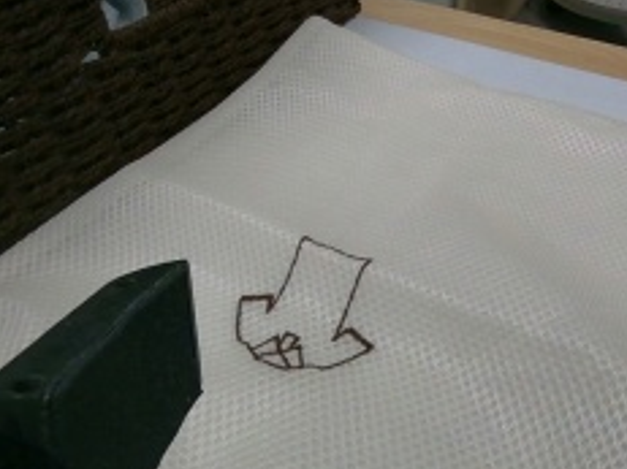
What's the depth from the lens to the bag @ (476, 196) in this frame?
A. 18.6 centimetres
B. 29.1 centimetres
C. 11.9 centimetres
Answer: B
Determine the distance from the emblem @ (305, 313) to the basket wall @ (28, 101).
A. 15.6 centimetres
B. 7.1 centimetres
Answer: A
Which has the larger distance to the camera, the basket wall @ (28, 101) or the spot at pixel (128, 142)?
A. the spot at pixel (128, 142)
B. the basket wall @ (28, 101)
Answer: A
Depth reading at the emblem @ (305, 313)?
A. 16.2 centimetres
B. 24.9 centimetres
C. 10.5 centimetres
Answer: B
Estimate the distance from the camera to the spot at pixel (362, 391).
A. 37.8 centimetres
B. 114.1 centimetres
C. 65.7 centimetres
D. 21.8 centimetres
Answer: D
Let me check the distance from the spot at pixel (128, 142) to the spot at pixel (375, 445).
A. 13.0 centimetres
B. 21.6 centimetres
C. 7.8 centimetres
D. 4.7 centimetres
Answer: B
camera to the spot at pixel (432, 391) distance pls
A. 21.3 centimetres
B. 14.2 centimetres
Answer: A
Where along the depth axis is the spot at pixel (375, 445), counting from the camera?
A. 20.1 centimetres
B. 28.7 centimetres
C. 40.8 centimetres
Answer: A
